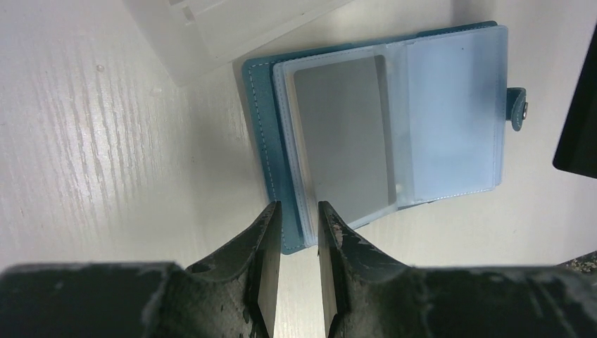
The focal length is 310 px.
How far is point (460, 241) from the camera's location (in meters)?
0.23

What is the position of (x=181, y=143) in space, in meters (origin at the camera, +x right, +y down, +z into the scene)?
(-0.056, -0.012, 0.140)

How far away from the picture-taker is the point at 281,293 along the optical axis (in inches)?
7.10

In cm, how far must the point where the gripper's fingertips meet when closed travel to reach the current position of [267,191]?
2.0

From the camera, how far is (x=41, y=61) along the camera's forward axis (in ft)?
0.38

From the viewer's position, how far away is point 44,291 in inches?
1.25

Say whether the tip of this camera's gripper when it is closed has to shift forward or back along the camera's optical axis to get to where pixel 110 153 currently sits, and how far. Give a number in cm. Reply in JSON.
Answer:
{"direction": "back", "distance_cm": 1.8}

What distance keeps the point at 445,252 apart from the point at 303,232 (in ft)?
0.42

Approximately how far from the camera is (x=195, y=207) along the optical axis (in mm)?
149

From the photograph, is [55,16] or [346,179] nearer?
[55,16]

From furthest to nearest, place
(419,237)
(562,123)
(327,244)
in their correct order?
(562,123)
(419,237)
(327,244)

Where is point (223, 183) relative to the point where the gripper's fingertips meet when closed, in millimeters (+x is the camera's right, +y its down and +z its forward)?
(-38, -12, 2)

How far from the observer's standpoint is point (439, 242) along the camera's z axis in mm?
220

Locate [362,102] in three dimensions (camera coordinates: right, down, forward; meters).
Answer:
(0.030, -0.034, 0.154)

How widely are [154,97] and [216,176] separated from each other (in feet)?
0.15

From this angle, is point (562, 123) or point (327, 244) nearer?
point (327, 244)

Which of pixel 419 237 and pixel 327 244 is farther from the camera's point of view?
pixel 419 237

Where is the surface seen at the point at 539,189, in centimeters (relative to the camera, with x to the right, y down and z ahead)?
(19.6, 1.6, 24.9)

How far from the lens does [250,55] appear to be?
0.14m

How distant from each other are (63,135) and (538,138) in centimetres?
30.1

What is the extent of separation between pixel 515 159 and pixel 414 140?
0.11m

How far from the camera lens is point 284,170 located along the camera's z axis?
0.492 feet

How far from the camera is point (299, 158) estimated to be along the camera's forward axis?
148 mm

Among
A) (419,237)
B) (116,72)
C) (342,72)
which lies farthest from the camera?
(419,237)

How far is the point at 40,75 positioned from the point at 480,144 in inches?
8.64

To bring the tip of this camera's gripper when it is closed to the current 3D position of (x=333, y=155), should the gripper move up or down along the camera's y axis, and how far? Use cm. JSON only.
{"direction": "up", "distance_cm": 2.6}

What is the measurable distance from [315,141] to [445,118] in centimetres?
8.1
